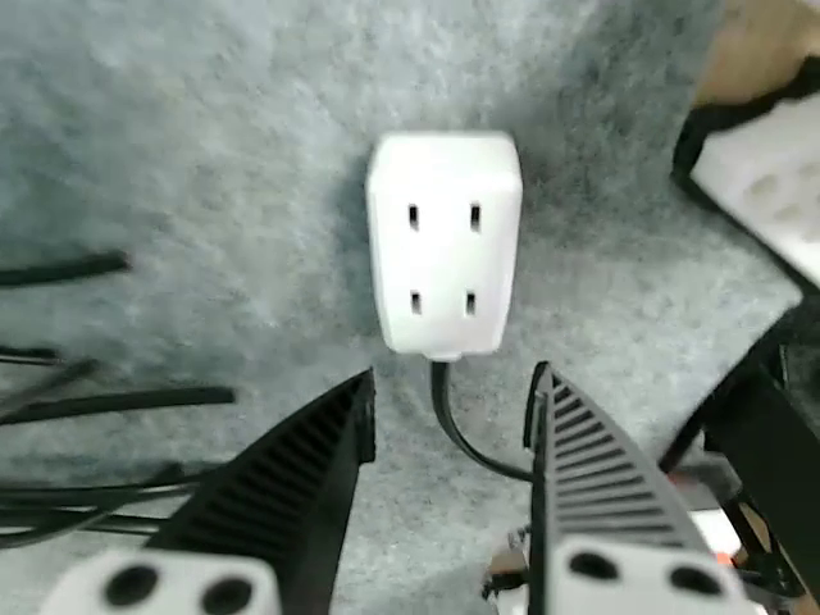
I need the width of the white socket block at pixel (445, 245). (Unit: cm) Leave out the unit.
3.0
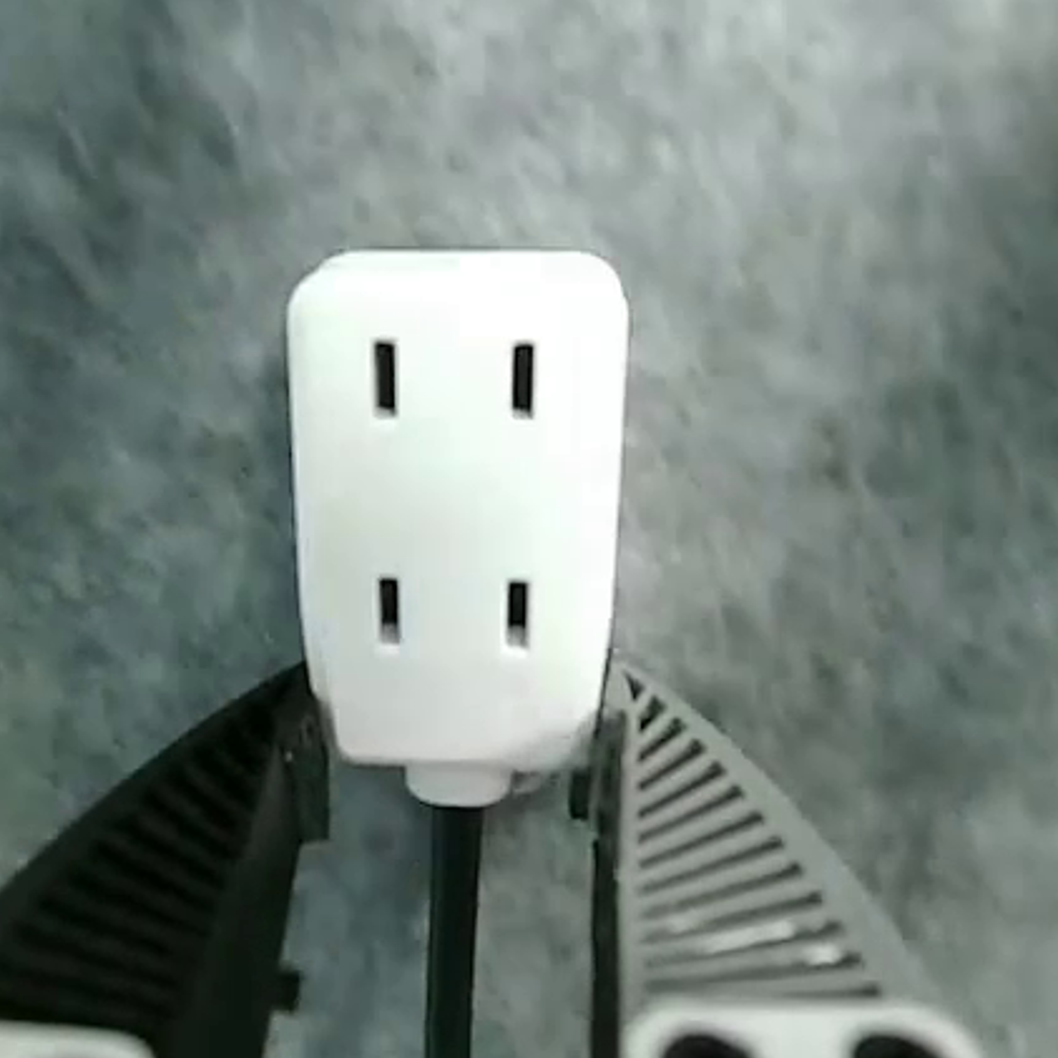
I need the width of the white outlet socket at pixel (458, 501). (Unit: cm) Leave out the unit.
3.1
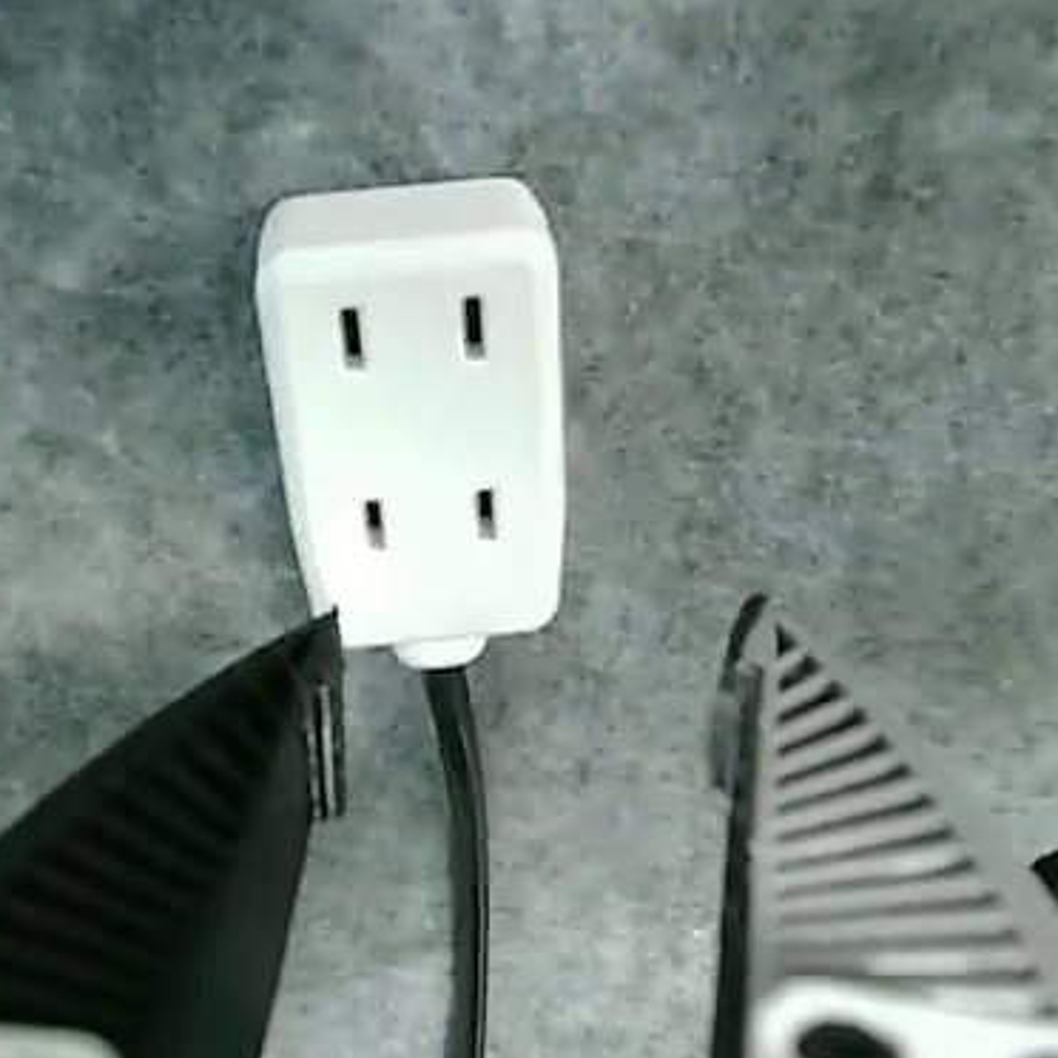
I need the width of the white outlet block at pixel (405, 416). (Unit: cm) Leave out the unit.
3.0
